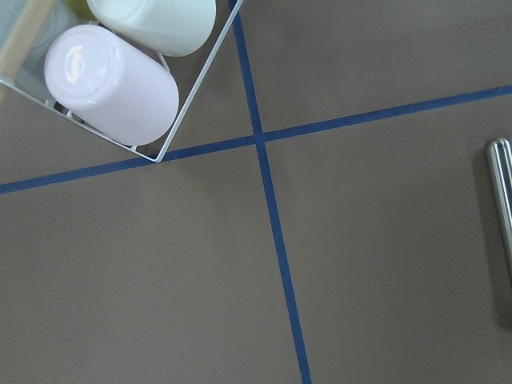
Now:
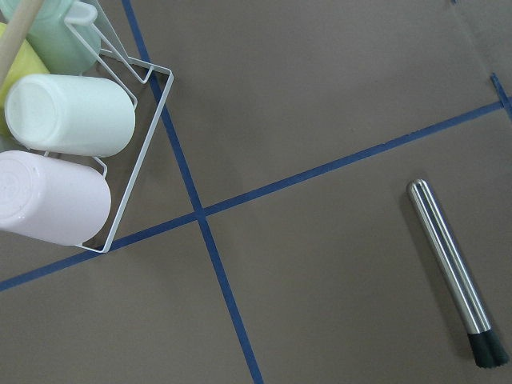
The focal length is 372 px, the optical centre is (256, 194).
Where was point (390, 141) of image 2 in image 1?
[477, 91]
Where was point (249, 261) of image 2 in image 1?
[303, 195]
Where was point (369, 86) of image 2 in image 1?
[466, 26]
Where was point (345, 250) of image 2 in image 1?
[405, 201]
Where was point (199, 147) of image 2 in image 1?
[268, 66]
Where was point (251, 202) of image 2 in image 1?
[315, 135]
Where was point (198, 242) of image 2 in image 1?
[253, 167]
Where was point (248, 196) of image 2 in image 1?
[312, 127]
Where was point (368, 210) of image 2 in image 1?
[438, 163]
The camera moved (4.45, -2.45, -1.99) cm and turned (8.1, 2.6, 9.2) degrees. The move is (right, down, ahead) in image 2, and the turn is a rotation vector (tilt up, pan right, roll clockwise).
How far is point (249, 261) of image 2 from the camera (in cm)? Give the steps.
Same point in image 1: (303, 195)
Lens distortion: small
Without the rotation = (303, 195) rotated by (-8.1, -2.6, -9.2) degrees = (290, 241)
Disparity in x = 290 − 249 = 41 px
Pixels from centre = 290 − 256 = 34 px
Depth = (focal length × move right − pixels from centre × move ahead) ÷ disparity = (372 × 4.45 − 34 × (-1.99)) ÷ 41 = (1655.4 − (-67.66)) ÷ 41 = 1723.06 ÷ 41 = 42.0 cm
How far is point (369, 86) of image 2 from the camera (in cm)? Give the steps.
Same point in image 1: (466, 26)
Lens distortion: small
Without the rotation = (466, 26) rotated by (-8.1, -2.6, -9.2) degrees = (411, 62)
Disparity in x = 411 − 369 = 42 px
Pixels from centre = 411 − 256 = 155 px
Depth = (focal length × move right − pixels from centre × move ahead) ÷ disparity = (372 × 4.45 − 155 × (-1.99)) ÷ 42 = (1655.4 − (-308.45)) ÷ 42 = 1963.85 ÷ 42 = 46.8 cm
